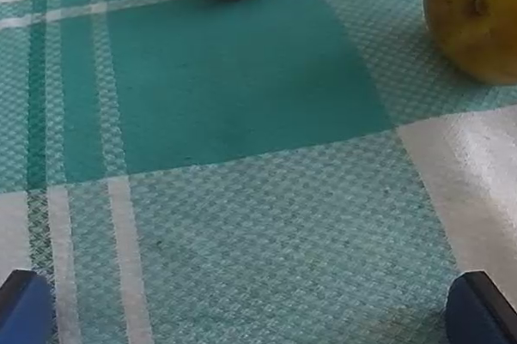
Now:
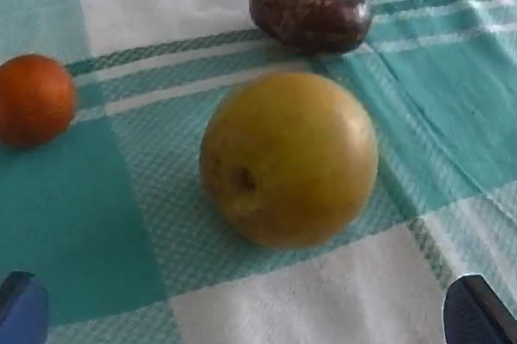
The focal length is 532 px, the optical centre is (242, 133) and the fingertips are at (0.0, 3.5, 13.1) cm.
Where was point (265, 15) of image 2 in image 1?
out of view
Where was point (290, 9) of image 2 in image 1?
out of view
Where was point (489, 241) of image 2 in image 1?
out of view
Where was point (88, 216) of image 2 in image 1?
[304, 55]
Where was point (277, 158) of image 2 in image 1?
out of view
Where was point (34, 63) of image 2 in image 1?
out of view
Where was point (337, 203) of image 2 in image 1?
out of view
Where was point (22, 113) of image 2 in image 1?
out of view
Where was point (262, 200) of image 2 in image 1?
[495, 20]
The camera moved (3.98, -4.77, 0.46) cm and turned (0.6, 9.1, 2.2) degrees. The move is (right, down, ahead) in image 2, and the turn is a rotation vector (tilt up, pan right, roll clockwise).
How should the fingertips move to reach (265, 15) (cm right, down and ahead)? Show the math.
Match in image 1: out of view, so can't triangulate
Depth ≈ 19.3 cm
Right of the camera = (x - centre x) × depth / focal length = (265 - 242) × 19.3 / 532 = 0.8 cm
Down from the camera = (y - centre y) × depth / focal length = (15 - 133) × 19.3 / 532 = -4.3 cm
Offset = (right, down, depth) - fingertips = (0.8, -4.3, 19.3) - (0.0, 3.5, 13.1) = (0.8, -7.8, 6.2) cm
Between the fingers? no
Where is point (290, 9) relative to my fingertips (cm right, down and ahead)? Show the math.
Match in image 1: out of view, so can't triangulate
Depth ≈ 18.6 cm
Right of the camera = (x - centre x) × depth / focal length = (290 - 242) × 18.6 / 532 = 1.7 cm
Down from the camera = (y - centre y) × depth / focal length = (9 - 133) × 18.6 / 532 = -4.3 cm
Offset = (right, down, depth) - fingertips = (1.7, -4.3, 18.6) - (0.0, 3.5, 13.1) = (1.7, -7.8, 5.5) cm
Between the fingers? no
